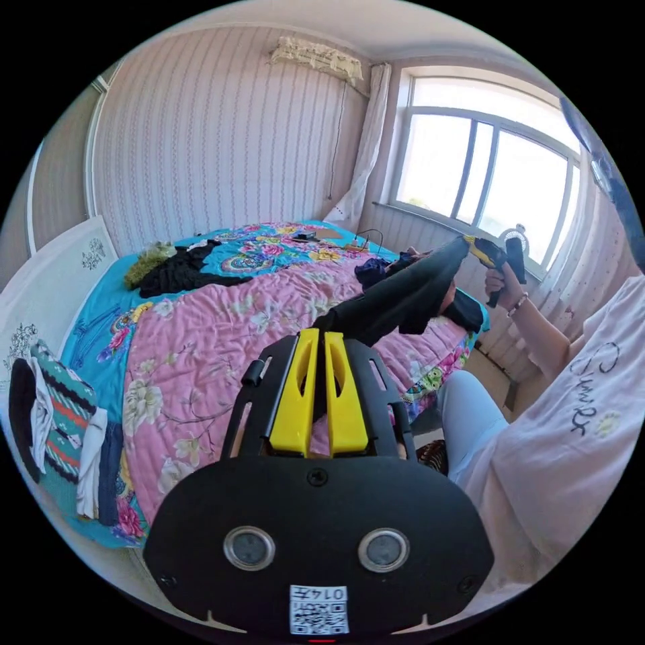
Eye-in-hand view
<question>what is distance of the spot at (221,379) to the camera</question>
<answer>0.48 m.</answer>
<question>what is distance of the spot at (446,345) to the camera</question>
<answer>0.71 m.</answer>
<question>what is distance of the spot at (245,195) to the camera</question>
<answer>1.55 m.</answer>
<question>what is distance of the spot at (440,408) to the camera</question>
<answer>0.55 m.</answer>
